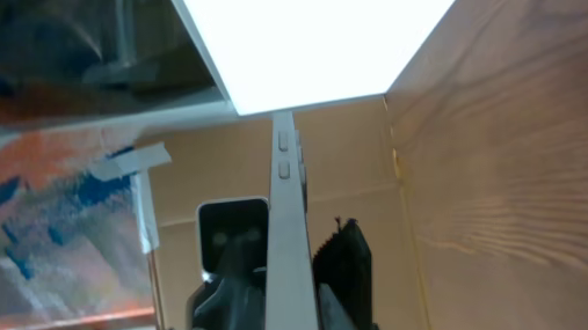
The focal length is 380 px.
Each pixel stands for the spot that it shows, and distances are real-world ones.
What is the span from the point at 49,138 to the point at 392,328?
2.983ft

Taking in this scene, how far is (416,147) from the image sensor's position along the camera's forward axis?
741mm

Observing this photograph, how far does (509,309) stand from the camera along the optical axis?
496mm

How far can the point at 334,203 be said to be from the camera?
879 mm

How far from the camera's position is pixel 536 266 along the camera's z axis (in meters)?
0.430

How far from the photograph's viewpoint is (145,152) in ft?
2.864

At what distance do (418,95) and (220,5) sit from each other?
1.313 feet

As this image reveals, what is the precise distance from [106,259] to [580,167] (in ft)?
2.867

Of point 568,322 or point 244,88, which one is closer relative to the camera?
point 568,322

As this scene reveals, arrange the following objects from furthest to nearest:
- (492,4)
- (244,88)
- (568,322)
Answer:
(244,88)
(492,4)
(568,322)

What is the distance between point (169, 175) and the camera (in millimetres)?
870

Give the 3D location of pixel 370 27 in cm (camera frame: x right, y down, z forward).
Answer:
(11.3, -20.4, 56.7)

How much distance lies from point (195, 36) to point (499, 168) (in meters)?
0.436

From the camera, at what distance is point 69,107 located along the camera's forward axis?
87.1 centimetres

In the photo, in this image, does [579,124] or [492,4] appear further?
[492,4]

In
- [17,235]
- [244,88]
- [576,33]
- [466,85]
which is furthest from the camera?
[17,235]

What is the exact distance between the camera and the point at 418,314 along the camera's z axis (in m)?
0.841

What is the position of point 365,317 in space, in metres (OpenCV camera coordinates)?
(0.036, 0.077, 0.188)

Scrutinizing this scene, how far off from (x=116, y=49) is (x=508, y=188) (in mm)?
851

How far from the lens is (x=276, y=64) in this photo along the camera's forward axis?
651 mm

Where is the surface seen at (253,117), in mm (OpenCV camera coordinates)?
(-96, -111, 889)

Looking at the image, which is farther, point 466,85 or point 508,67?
point 466,85

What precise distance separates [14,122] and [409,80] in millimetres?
889
